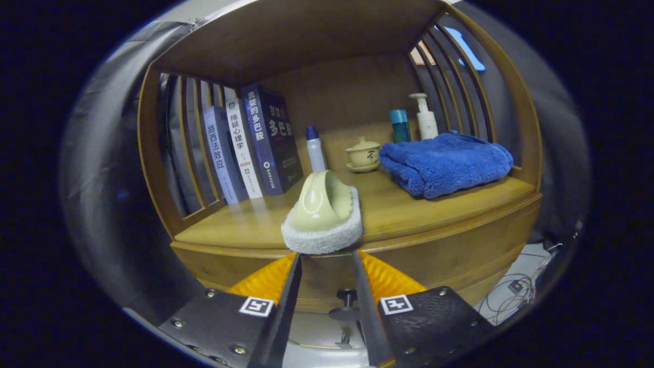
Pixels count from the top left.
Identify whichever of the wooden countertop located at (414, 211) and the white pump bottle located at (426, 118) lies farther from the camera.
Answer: the white pump bottle
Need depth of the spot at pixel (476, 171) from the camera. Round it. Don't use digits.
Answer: sixteen centimetres
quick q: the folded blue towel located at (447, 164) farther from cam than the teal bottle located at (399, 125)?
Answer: no
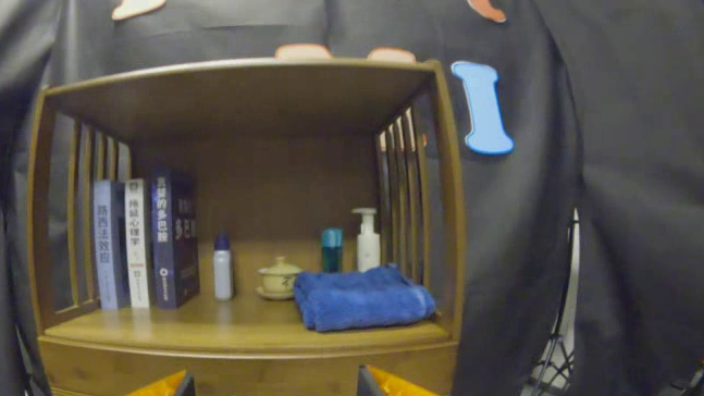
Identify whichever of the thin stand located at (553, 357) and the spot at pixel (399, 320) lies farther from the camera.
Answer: the thin stand located at (553, 357)
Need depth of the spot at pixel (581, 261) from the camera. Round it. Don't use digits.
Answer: ninety-five centimetres
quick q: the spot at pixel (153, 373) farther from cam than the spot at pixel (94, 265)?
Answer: no
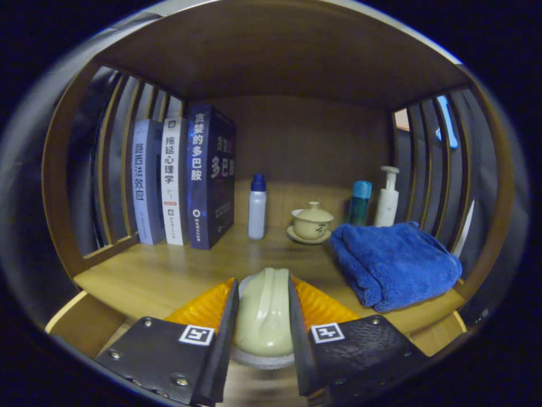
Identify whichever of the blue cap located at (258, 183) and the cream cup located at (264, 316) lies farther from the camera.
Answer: the blue cap
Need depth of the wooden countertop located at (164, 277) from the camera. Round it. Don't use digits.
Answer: twenty centimetres
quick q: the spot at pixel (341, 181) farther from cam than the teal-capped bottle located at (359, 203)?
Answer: yes
